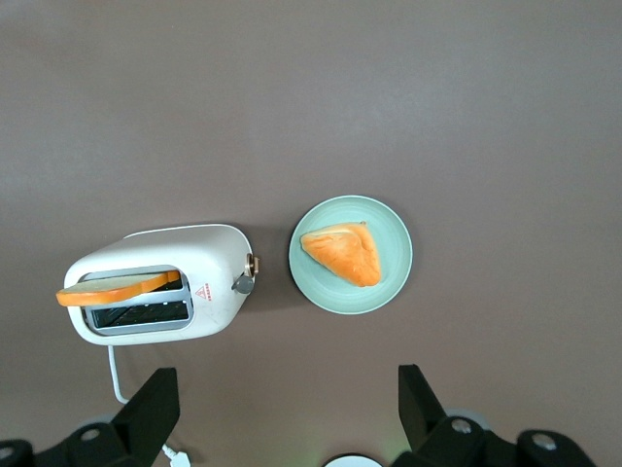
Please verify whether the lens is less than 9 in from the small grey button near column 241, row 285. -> nope
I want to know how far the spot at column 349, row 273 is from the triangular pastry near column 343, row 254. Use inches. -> 1.4 in
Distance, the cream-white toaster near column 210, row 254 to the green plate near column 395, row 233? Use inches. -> 11.6 in
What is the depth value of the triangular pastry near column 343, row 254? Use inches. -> 22.9 in
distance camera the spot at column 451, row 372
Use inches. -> 26.4 in
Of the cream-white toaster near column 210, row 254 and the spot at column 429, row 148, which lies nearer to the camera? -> the cream-white toaster near column 210, row 254
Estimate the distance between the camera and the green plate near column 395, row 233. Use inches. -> 24.0 in
